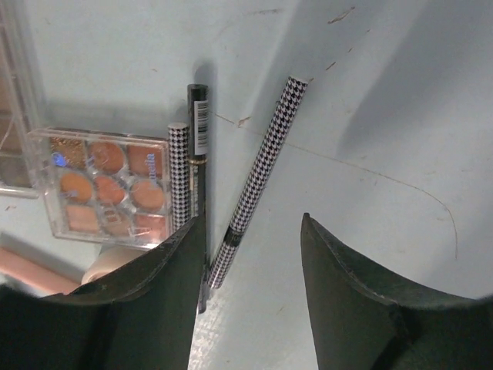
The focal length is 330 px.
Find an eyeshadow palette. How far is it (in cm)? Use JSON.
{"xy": [102, 171], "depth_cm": 17.6}
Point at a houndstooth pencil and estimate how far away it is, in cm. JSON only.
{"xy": [296, 86], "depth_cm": 14.6}
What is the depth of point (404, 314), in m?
0.046
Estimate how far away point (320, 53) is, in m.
0.142
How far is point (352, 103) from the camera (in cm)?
15.1
